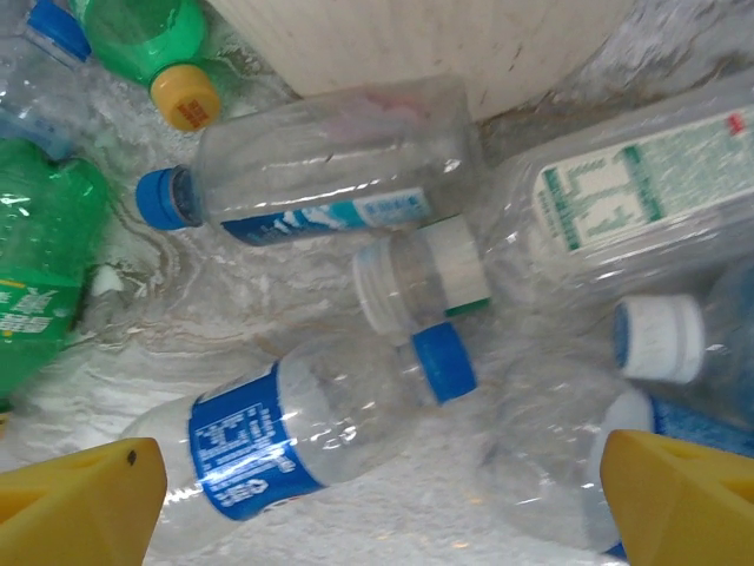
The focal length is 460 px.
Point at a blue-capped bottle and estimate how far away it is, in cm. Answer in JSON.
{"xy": [43, 99], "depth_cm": 26.5}
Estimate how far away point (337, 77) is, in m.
0.192
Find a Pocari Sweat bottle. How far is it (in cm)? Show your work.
Pixel: (295, 429)
Endpoints: (272, 366), (325, 486)
Span in the image = sqrt((325 - 272)**2 + (486 - 366)**2) = 131 px
Actual span ~ 5.0 cm
Distance from the camera = focal length * actual span / span in the image = 460 * 5.0 / 131 = 17.6 cm
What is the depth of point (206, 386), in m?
0.245
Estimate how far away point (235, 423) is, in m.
0.174
